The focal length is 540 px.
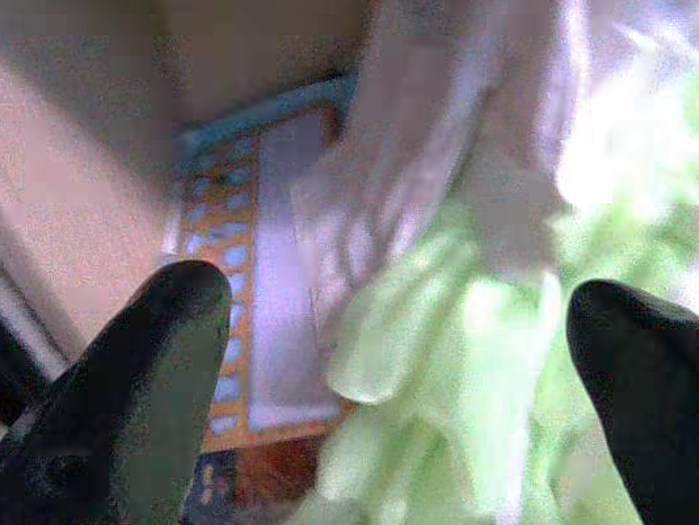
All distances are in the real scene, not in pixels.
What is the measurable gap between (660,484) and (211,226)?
0.529 m

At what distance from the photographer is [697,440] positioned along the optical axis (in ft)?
0.214

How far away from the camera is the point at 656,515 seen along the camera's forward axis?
7.6 cm

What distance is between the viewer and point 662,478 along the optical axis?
74 millimetres

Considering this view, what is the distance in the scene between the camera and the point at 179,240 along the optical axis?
1.875ft

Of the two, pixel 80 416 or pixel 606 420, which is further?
pixel 606 420

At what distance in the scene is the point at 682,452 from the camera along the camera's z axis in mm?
69

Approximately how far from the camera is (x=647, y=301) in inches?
3.28

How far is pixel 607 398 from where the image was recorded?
0.292 feet

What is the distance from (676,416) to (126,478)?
69 millimetres

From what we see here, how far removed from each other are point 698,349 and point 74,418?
0.077 m

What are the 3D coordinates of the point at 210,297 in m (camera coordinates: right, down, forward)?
(-0.024, 0.006, 0.092)

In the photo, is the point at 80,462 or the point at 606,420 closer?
the point at 80,462

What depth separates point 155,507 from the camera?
0.071 metres

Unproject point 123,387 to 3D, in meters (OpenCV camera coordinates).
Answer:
(-0.027, 0.015, 0.064)

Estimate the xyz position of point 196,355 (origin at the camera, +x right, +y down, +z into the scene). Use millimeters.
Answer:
(-24, 14, 84)

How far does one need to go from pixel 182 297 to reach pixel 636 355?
0.229 ft

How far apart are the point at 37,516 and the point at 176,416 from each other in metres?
0.025

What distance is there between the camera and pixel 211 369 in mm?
96

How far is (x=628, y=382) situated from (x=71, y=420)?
7.7 cm
